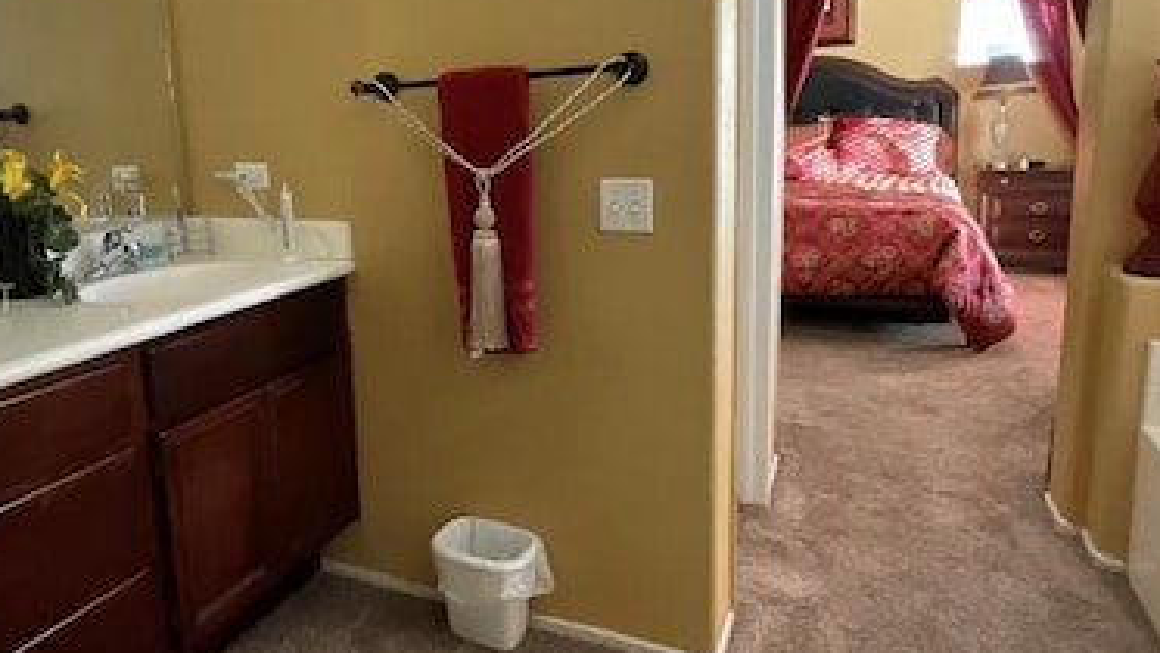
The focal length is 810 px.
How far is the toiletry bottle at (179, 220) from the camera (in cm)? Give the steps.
Edge pixels: (173, 182), (183, 256)
Real size ≈ 21.1 cm
Apparent size = √((183 - 173)² + (256 - 182)²) = 75 px
Depth = focal length × real size / apparent size = 810 × 21.1 / 75 = 227.9 cm
